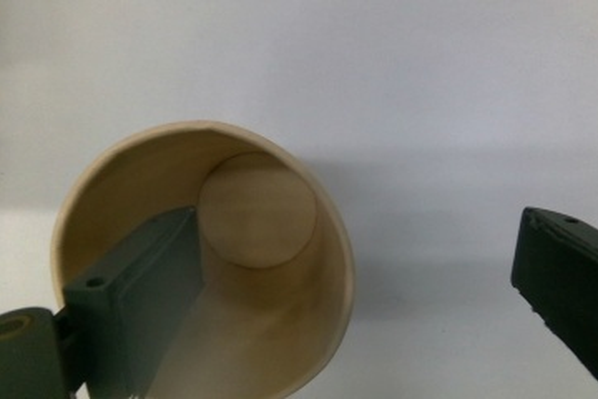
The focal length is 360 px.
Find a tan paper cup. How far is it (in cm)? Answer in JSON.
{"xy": [256, 343], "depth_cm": 11.7}
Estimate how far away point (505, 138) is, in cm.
16.4
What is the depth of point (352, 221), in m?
0.169
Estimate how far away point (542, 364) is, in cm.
18.3
